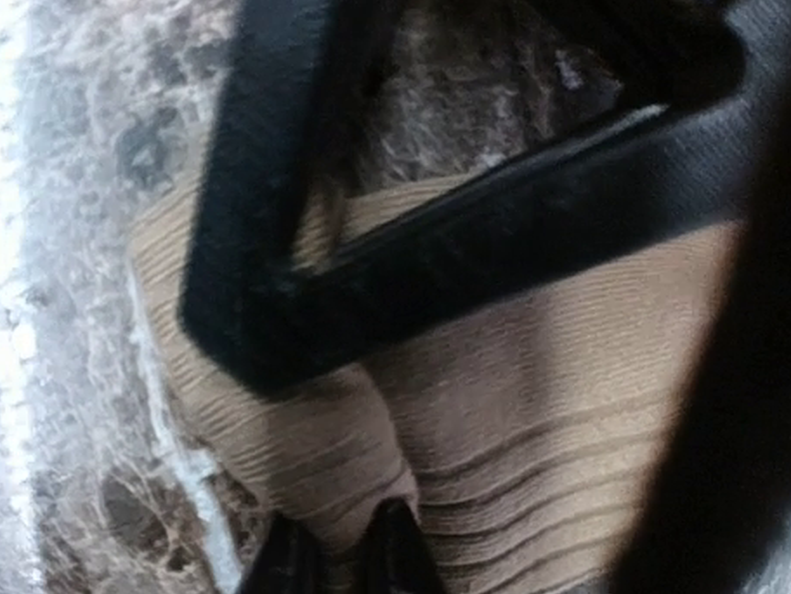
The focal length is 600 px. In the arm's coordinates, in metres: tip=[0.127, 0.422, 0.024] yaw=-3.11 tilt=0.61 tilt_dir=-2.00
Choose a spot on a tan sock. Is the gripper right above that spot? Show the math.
Tan sock: at (528, 414)
Going straight down, the gripper lands at: (326, 514)
Gap right in the image ≈ 0.036 m
Gap up in the image ≈ 0.013 m
Image right, in the arm's axes = (cos(yaw), sin(yaw)) = (cos(-3.11), sin(-3.11)) = (-1.000, -0.032)
Image up, in the arm's axes = (-sin(yaw), cos(yaw)) = (0.032, -1.000)
Move = gap right × image right + gap up × image up = 0.036 × (-1.000, -0.032) + 0.013 × (0.032, -1.000) = (-0.036, -0.014) m
Goal = tip + move = (0.127, 0.422) + (-0.036, -0.014) = (0.091, 0.408) m
Length of the move = √((-0.036)² + (-0.014)²) = 0.039 m
Lined up (within 0.02 m)? 0.039 ≥ 0.02, so no
